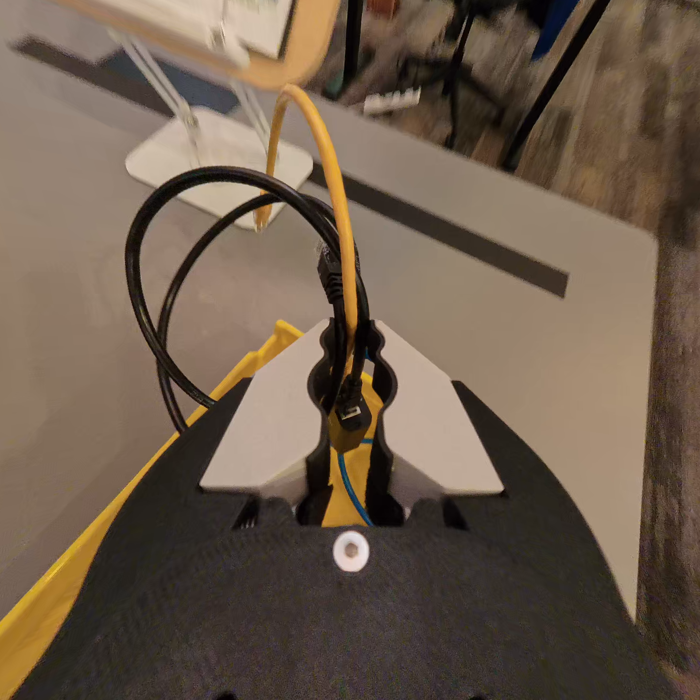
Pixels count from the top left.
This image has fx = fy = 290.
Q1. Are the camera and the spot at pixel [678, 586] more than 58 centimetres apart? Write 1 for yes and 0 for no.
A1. 1

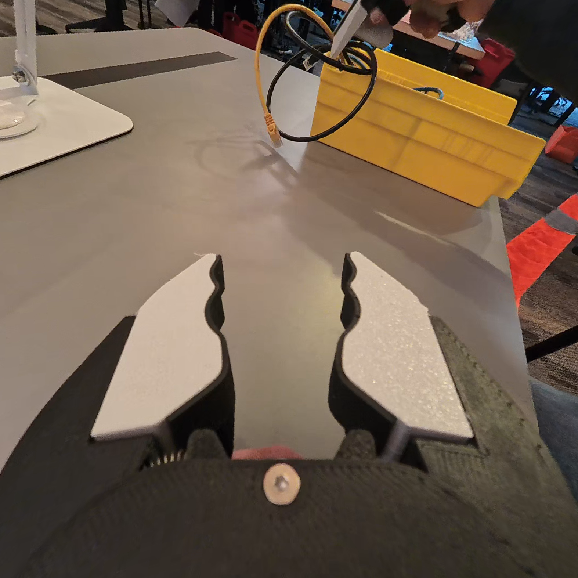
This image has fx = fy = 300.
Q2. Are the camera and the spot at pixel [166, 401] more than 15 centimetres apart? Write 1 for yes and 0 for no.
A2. 0

